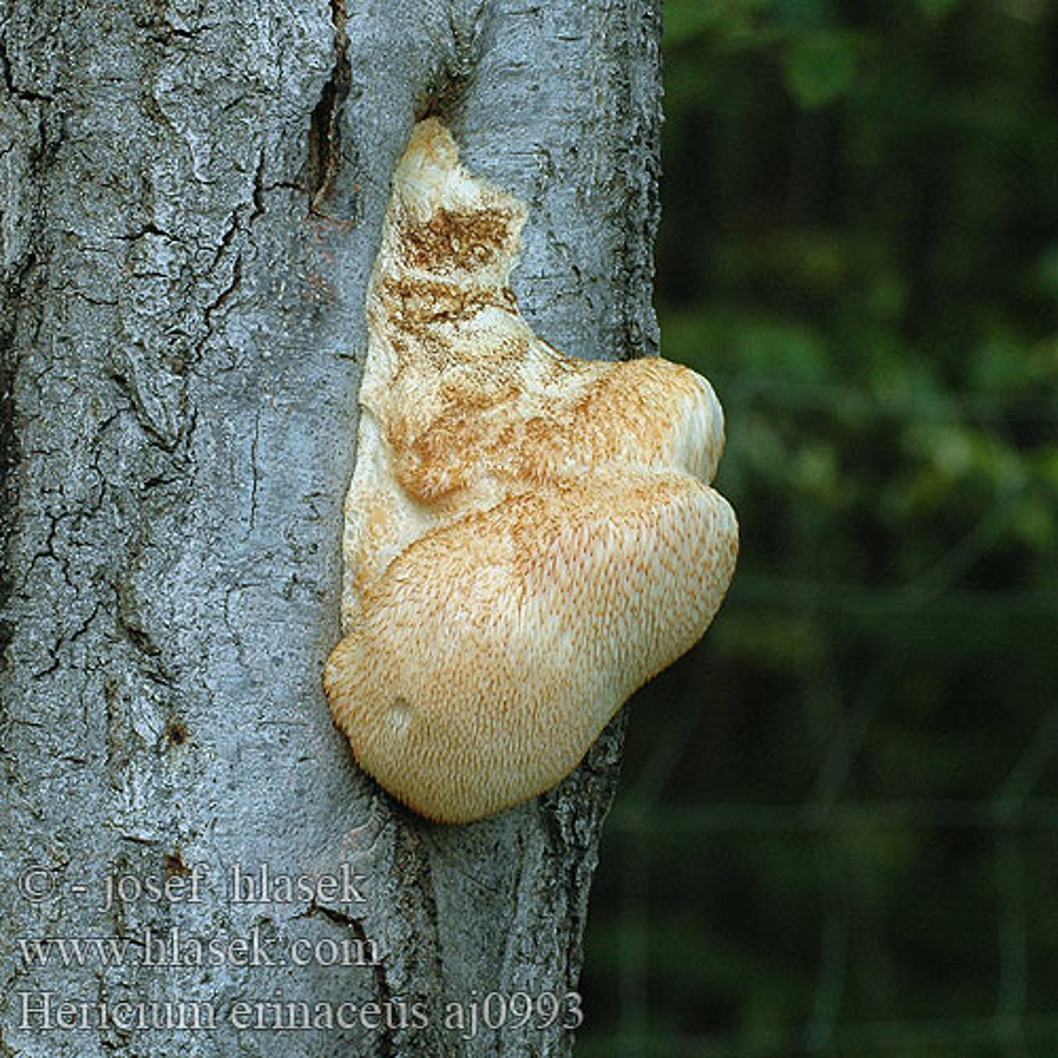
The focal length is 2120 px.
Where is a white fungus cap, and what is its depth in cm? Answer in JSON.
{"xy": [508, 519], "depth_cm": 79.7}
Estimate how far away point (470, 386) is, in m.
0.83
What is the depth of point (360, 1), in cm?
79.4
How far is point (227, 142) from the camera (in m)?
0.78
